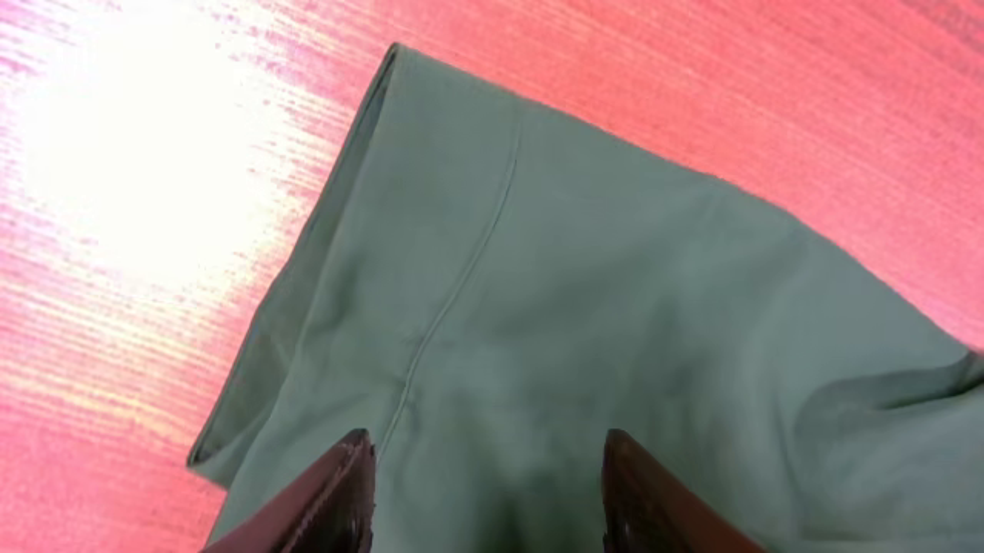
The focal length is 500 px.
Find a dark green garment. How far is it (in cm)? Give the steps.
Position in the image: (541, 291)
Opposite edges: (265, 300), (903, 300)
Span in the image = 903 - 265 = 638 px
Actual span ~ 25.7 cm
Distance = focal length * actual span / span in the image = 500 * 25.7 / 638 = 20.1 cm
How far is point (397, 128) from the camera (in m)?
0.176
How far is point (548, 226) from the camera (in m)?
0.183
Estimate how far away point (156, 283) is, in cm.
16.5
